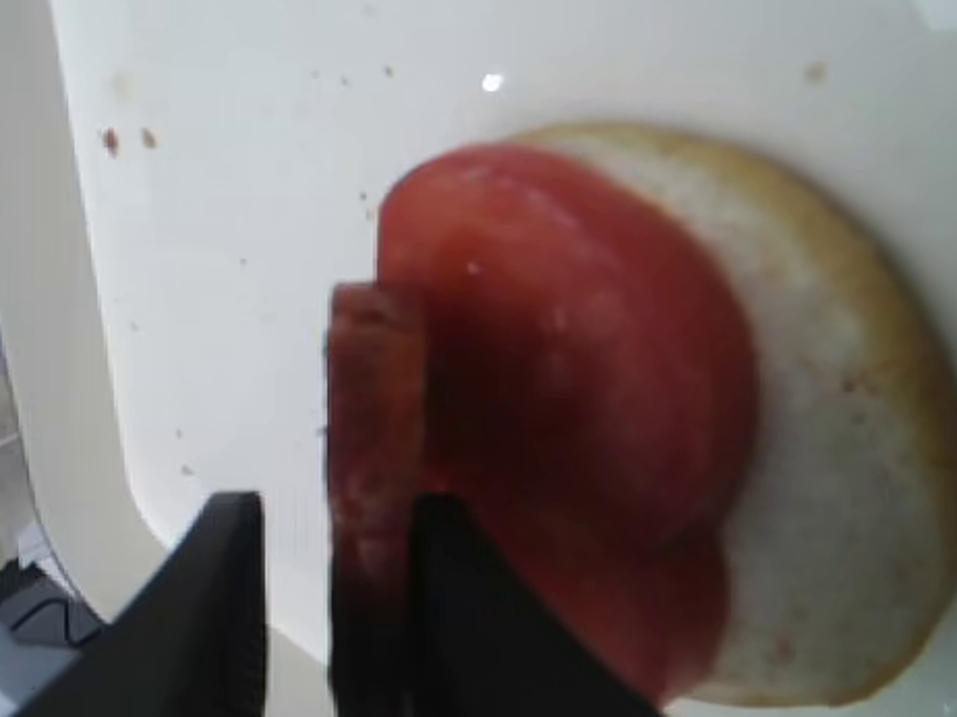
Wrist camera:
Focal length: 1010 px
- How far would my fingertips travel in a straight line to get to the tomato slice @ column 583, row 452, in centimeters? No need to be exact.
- 3 centimeters
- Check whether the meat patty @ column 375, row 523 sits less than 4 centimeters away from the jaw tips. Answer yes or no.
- yes
